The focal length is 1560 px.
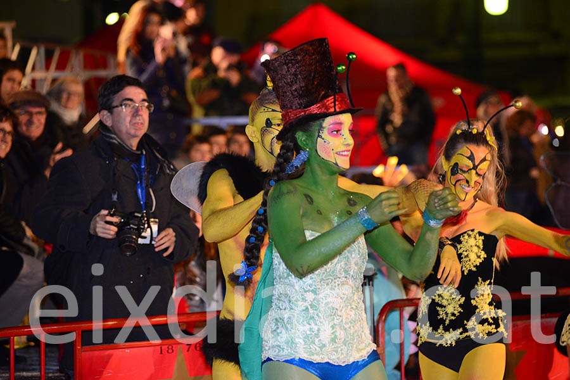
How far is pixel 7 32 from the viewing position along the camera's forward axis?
1517cm

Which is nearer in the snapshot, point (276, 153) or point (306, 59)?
point (306, 59)

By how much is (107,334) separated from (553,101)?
31866 mm

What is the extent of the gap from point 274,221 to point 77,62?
1224 cm

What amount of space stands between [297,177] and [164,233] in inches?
107

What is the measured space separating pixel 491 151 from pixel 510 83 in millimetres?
33370

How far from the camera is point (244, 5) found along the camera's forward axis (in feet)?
136

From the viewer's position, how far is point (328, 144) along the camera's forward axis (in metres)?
6.16

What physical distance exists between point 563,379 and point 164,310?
2.70 m

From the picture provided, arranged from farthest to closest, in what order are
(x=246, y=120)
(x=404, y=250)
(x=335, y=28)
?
(x=335, y=28) → (x=246, y=120) → (x=404, y=250)

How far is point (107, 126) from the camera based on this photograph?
9195 mm

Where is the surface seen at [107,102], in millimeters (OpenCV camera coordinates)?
(-1049, -520, 9258)

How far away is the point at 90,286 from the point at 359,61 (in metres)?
12.6

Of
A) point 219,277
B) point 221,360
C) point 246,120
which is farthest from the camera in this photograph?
point 246,120

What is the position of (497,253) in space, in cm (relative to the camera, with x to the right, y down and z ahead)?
(120, 36, 883)

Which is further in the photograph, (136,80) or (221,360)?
(136,80)

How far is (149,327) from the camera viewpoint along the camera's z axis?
8.84m

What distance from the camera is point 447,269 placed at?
25.0 feet

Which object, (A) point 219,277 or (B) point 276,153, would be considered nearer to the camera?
(B) point 276,153

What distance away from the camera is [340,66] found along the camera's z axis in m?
6.27

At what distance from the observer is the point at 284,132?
625 cm

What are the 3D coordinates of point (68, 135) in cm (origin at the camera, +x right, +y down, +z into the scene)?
(-180, -45, 1295)

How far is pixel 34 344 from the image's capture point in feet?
38.0
